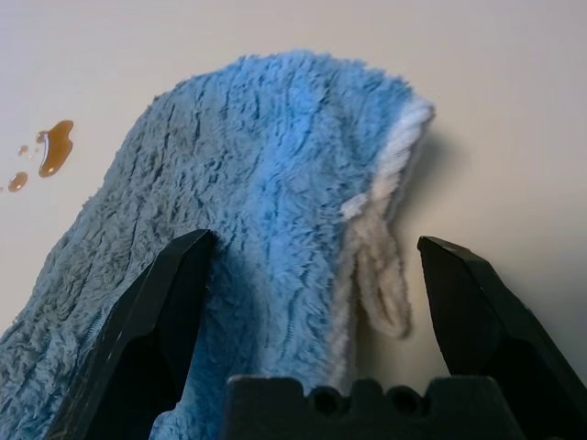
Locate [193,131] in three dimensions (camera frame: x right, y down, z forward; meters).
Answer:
(-0.035, -0.033, 0.134)

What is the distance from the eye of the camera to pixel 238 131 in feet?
0.416

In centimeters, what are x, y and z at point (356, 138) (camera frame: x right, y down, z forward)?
(2.1, -2.5, 11.1)

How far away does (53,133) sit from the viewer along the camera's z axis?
8.33 inches

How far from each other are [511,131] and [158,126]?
5.31 inches

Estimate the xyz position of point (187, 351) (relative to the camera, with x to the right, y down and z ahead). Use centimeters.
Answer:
(-2.6, 3.4, 9.4)

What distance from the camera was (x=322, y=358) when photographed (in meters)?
0.097

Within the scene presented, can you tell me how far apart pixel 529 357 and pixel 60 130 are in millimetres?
243

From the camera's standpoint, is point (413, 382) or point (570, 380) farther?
point (413, 382)

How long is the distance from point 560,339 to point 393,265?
52 millimetres

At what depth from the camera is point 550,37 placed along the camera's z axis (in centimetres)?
14.4

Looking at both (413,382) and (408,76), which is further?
(408,76)

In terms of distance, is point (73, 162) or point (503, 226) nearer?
point (503, 226)

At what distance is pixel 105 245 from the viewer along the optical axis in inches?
5.08

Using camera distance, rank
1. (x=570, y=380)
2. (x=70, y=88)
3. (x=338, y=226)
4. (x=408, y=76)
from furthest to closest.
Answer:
(x=70, y=88)
(x=408, y=76)
(x=338, y=226)
(x=570, y=380)

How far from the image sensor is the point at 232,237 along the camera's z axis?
11.4 centimetres

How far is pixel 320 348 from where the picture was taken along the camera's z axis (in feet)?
0.319

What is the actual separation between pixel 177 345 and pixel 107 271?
5.3cm

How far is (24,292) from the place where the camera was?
0.542 feet

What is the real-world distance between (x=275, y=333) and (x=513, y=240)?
84 mm

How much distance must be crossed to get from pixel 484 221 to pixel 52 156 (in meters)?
0.219

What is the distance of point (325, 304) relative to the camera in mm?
101

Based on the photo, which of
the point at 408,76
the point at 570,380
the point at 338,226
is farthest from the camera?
the point at 408,76
